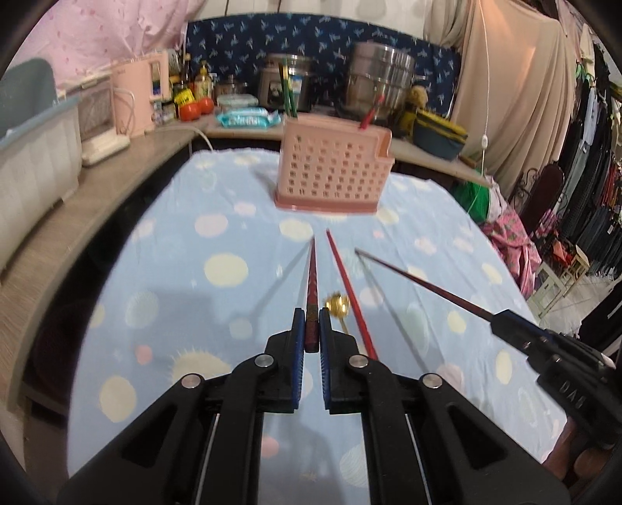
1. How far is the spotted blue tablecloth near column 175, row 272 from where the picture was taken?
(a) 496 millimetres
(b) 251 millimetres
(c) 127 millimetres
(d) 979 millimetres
(b) 251 millimetres
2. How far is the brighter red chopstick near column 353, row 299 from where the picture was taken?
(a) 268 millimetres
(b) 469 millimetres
(a) 268 millimetres
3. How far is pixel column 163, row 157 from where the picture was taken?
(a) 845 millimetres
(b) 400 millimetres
(b) 400 millimetres
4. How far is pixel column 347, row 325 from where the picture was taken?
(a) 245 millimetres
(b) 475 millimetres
(a) 245 millimetres
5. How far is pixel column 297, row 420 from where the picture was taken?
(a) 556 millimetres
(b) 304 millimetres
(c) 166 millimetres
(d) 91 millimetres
(c) 166 millimetres
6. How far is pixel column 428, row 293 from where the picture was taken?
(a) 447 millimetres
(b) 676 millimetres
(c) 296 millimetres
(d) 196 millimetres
(c) 296 millimetres
